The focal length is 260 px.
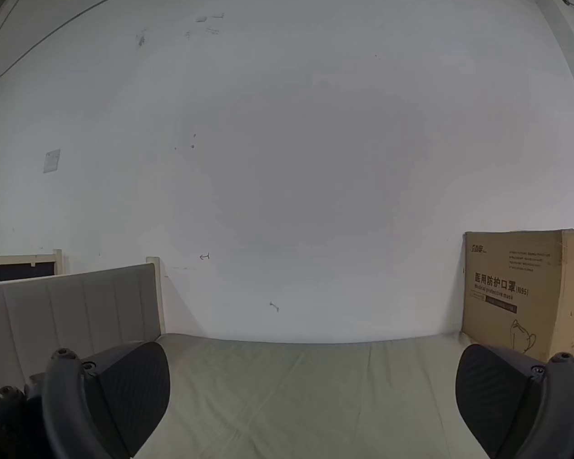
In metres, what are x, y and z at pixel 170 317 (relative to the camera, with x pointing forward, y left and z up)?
(1.207, 0.604, -0.449)

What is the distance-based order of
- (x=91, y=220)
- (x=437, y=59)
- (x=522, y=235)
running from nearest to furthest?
1. (x=522, y=235)
2. (x=437, y=59)
3. (x=91, y=220)

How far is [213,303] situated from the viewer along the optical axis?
46.63 inches

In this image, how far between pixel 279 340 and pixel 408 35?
179.1 cm

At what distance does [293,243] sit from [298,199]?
0.20 metres

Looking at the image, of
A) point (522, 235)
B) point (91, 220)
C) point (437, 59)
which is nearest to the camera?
point (522, 235)

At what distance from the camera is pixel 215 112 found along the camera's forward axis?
1210mm

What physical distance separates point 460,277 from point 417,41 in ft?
4.35

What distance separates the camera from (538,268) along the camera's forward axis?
545 mm

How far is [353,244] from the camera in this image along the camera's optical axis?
111.8 centimetres

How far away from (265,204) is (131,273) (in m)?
0.68

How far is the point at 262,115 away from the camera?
3.871ft

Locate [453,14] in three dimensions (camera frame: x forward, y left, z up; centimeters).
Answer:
(104.2, -105.0, 142.0)

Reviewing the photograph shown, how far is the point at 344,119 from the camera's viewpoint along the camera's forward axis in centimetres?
113.2

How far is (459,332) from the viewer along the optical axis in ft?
3.30

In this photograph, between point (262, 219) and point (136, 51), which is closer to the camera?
point (262, 219)

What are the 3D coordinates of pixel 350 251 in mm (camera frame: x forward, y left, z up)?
(1119, -282, -100)

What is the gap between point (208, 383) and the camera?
736 mm

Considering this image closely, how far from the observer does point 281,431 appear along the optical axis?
511mm

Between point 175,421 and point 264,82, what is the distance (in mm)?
1422

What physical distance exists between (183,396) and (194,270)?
648 mm

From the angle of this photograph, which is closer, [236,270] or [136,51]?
[236,270]

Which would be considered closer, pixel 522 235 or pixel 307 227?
pixel 522 235
